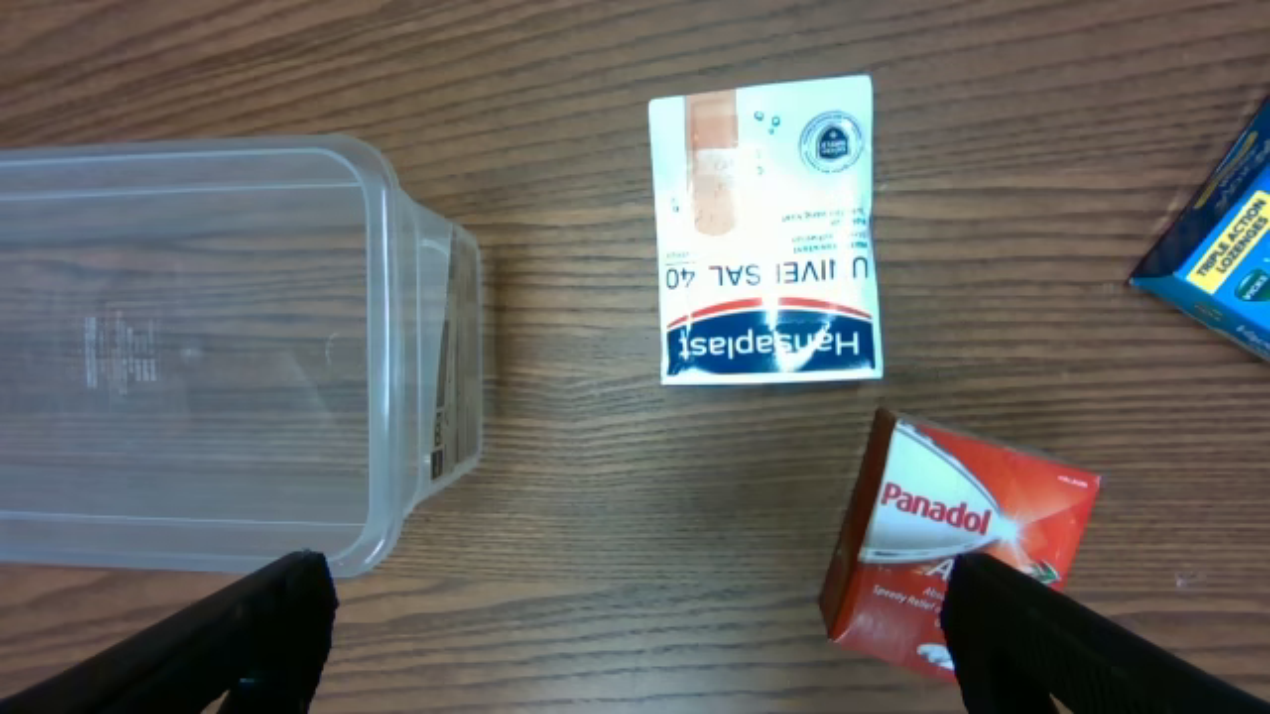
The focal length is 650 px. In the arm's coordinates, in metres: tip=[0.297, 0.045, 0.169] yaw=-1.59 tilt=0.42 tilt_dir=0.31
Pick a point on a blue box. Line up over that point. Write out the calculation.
Blue box: at (1205, 266)
Where the gripper would land: (691, 425)
Gap right in the picture ≈ 0.171 m
Gap up in the picture ≈ 0.062 m
Picture right, in the arm's axes = (cos(yaw), sin(yaw)) = (cos(-1.59), sin(-1.59)) = (-0.019, -1.000)
Picture up, in the arm's axes = (-sin(yaw), cos(yaw)) = (1.000, -0.019)
Move = gap right · picture right + gap up · picture up = 0.171 · (-0.019, -1.000) + 0.062 · (1.000, -0.019) = (0.059, -0.172) m
New position = tip + move = (0.297, 0.045) + (0.059, -0.172) = (0.356, -0.127) m
Length of the move = √(0.059² + (-0.172)²) = 0.182 m
Lined up before the move (within 0.02 m)? 0.182 ≥ 0.02, so no
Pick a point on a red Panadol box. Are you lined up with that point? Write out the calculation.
Red Panadol box: at (959, 494)
Where the gripper would land: (691, 425)
Gap right in the picture ≈ 0.096 m
Gap up in the picture ≈ -0.018 m
Picture right, in the arm's axes = (cos(yaw), sin(yaw)) = (cos(-1.59), sin(-1.59)) = (-0.019, -1.000)
Picture up, in the arm's axes = (-sin(yaw), cos(yaw)) = (1.000, -0.019)
Move = gap right · picture right + gap up · picture up = 0.096 · (-0.019, -1.000) + (-0.018) · (1.000, -0.019) = (-0.020, -0.096) m
New position = tip + move = (0.297, 0.045) + (-0.020, -0.096) = (0.277, -0.051) m
Length of the move = √((-0.020)² + (-0.096)²) = 0.098 m
Lined up (within 0.02 m)? 0.098 ≥ 0.02, so no
